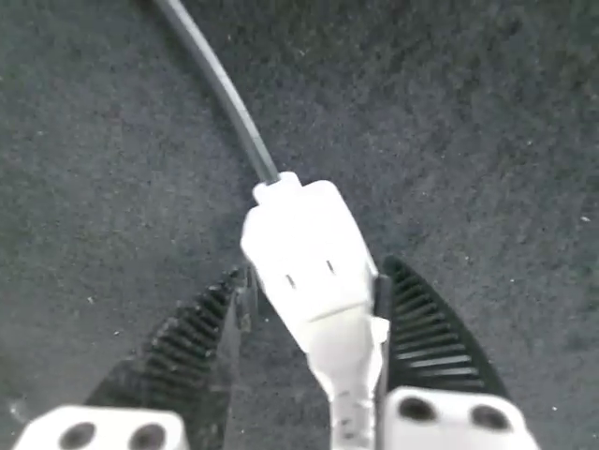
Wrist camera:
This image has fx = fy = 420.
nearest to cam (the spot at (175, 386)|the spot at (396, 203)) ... the spot at (175, 386)
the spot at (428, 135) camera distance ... 12.0 cm
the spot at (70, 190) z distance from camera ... 12.7 cm
